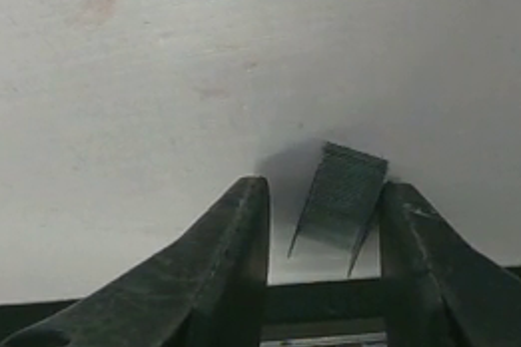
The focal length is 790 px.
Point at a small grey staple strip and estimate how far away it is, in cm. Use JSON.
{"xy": [350, 178], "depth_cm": 14.9}
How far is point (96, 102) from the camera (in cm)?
14.9
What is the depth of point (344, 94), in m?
0.141
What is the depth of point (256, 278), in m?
0.122
